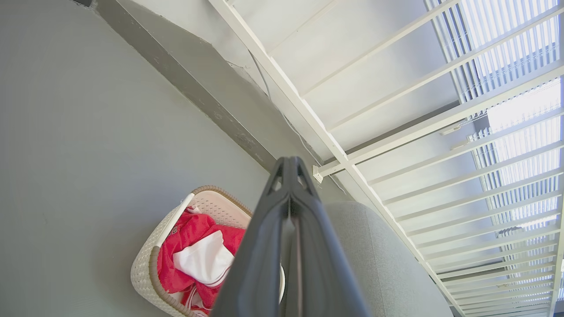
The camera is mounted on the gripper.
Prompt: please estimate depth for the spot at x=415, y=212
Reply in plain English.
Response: As far as I can tell, the spot at x=415, y=212 is 125.9 centimetres from the camera.

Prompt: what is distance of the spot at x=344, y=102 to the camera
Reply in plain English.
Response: From where the picture was taken, the spot at x=344, y=102 is about 106.1 centimetres away.

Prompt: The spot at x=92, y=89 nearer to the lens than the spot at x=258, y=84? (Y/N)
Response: Y

